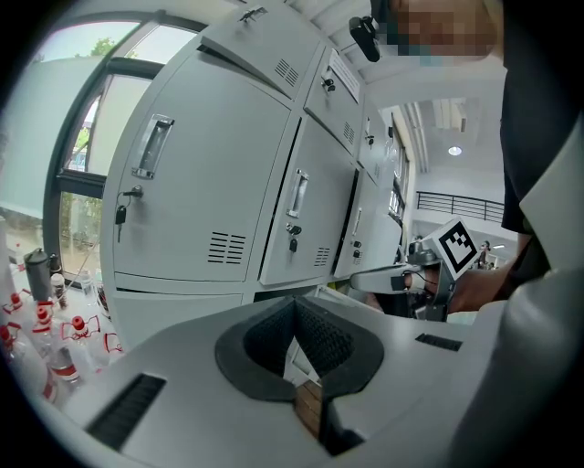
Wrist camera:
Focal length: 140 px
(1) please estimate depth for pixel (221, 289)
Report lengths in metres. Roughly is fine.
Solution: about 0.26 metres
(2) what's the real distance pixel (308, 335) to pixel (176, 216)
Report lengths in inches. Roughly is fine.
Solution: about 10 inches
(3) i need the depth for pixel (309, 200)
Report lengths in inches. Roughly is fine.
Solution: about 14 inches
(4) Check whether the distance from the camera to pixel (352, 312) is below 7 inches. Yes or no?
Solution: yes
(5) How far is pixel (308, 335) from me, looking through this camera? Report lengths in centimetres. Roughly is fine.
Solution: about 8 centimetres
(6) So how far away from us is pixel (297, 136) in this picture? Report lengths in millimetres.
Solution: about 290 millimetres
